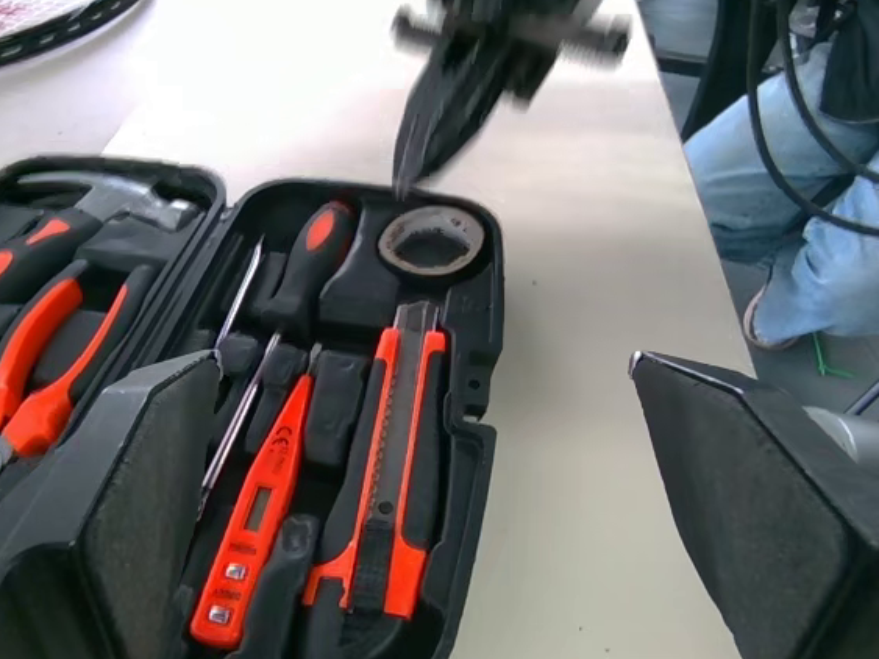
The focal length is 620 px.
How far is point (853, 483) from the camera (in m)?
0.062
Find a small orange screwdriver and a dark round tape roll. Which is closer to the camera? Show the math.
Small orange screwdriver: pixel (261, 509), depth ≈ 21.8 cm
Dark round tape roll: pixel (431, 242), depth ≈ 31.8 cm
Compare the depths: 21.8 < 31.8
Closer: small orange screwdriver
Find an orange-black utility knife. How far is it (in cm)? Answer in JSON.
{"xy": [387, 478], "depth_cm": 22.4}
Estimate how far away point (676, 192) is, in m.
0.378
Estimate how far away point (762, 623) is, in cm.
7.1
